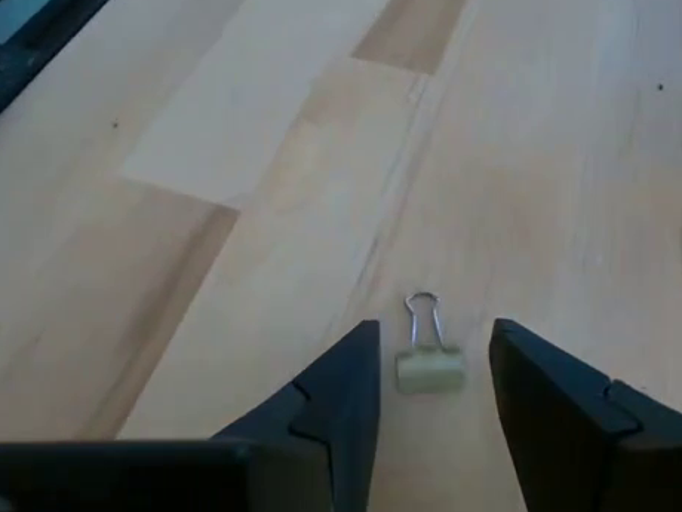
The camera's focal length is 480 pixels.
### Camera-wise, the spot at (153,183) or the spot at (444,407), which is closer?
1) the spot at (153,183) 2) the spot at (444,407)
2

### When you look at this photo, can you tell me which of the two, the spot at (86,23) or the small binder clip at pixel (429,371), is positioned farther away from the camera that took it?
1) the spot at (86,23) 2) the small binder clip at pixel (429,371)
1

### Am I right that the spot at (406,43) is closer to the camera than the spot at (618,137), or not?
1) Yes 2) No
2

### What is the depth value of the spot at (478,97)?
1) 6.0in 2) 0.6in 3) 1.3in 4) 2.8in
1

